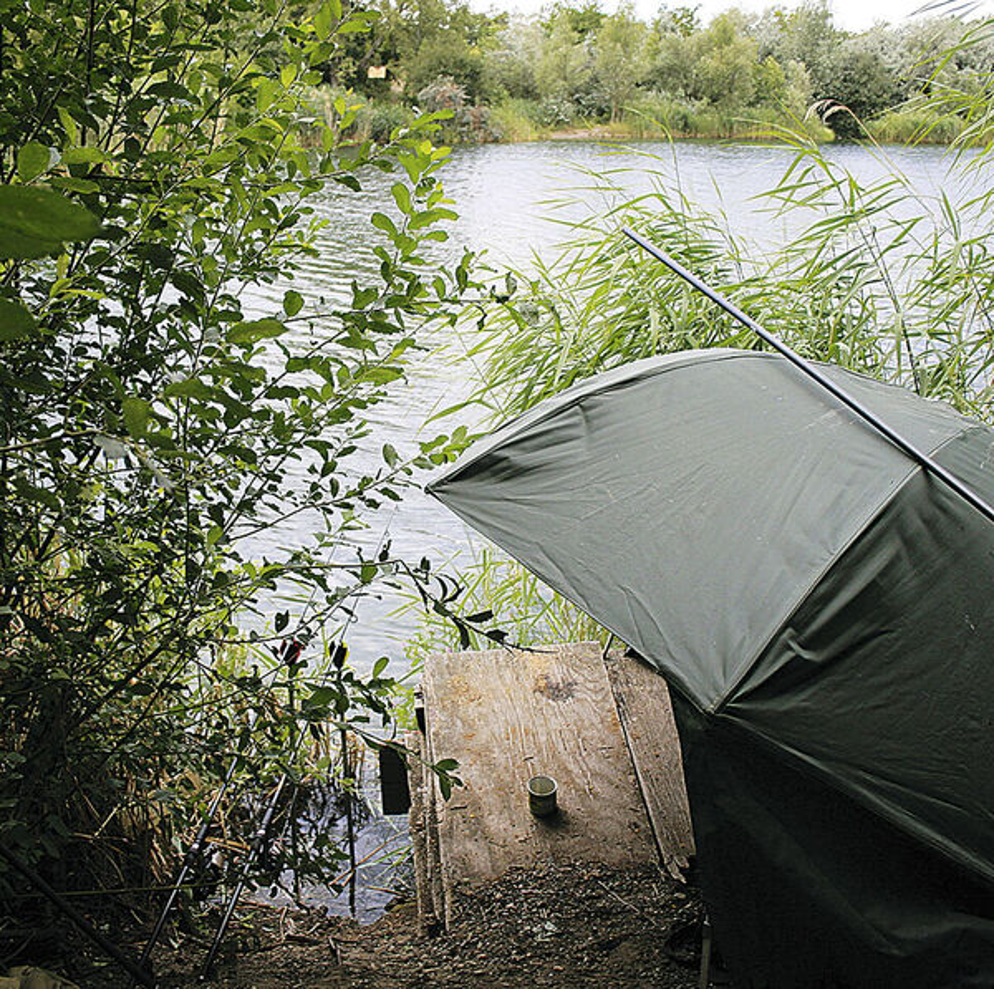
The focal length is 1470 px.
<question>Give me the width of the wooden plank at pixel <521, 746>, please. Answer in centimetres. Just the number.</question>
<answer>60.0</answer>
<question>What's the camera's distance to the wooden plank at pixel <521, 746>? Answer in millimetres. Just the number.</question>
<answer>4437</answer>
